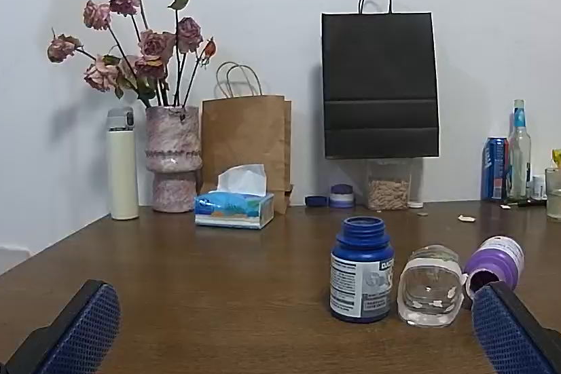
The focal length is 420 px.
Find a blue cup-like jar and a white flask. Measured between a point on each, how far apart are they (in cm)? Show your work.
Blue cup-like jar: pixel (363, 255), depth ≈ 39.2 cm
White flask: pixel (121, 123), depth ≈ 82.6 cm
Difference in the image plane ≈ 46.1 cm
Depth difference = 82.6 − 39.2 = 43.4 cm
Distance = √(difference in the image plane² + depth difference²) = √(46.1² + 43.4²) = 63.3 cm
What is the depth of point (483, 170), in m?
1.039
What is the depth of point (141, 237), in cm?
71.4
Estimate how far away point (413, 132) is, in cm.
89.4
